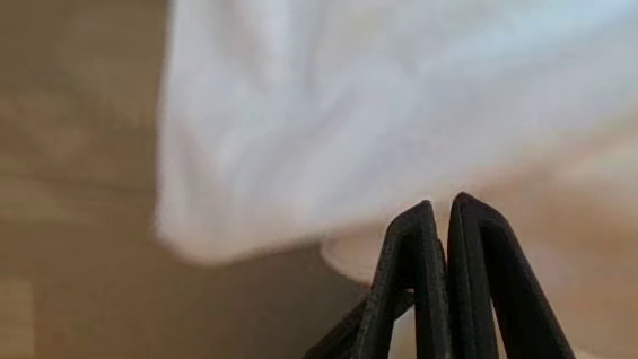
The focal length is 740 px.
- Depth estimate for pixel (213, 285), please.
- Pixel (213, 285) sits about 0.770 meters away.
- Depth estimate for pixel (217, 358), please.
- Pixel (217, 358) sits about 0.774 meters away.
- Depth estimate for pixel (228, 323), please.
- Pixel (228, 323) sits about 0.774 meters away.
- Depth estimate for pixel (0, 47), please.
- Pixel (0, 47) sits about 0.724 meters away.
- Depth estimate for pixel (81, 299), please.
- Pixel (81, 299) sits about 0.748 meters away.
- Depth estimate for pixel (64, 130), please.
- Pixel (64, 130) sits about 0.738 meters away.
